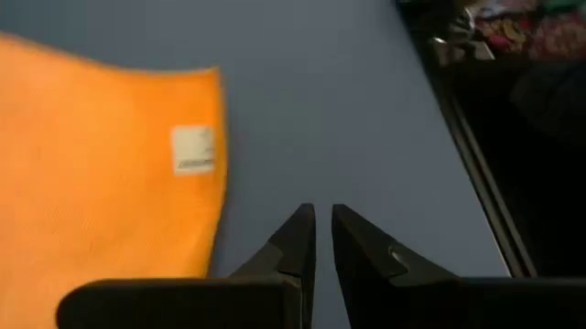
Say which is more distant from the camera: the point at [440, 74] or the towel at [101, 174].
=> The point at [440, 74]
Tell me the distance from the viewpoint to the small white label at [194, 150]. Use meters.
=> 0.169 m
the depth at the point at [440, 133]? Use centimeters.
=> 23.6 cm
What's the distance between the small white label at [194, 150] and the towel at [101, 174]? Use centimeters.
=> 4.9 cm
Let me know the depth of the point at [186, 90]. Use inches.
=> 7.2 in
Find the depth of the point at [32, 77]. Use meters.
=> 0.166 m
